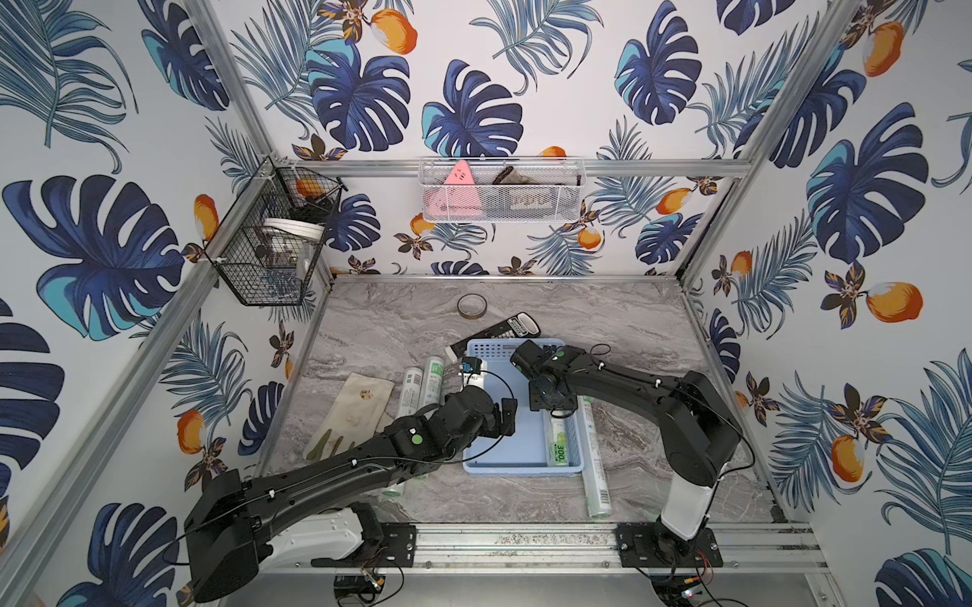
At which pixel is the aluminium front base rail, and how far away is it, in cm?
(765, 546), 77.4 cm
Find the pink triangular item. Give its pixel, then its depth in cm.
(459, 198), 88.6 cm
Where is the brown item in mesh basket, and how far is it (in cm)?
(509, 175), 91.6 cm
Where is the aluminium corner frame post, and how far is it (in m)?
(837, 22), 0.712 m
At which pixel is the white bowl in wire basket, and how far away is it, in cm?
(276, 231), 79.4 cm
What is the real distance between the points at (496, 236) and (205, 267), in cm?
73.9
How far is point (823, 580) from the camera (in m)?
0.73
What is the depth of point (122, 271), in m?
0.56
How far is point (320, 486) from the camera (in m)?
0.46
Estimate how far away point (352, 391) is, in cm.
97.2
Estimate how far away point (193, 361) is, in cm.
70.7
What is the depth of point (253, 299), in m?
0.80
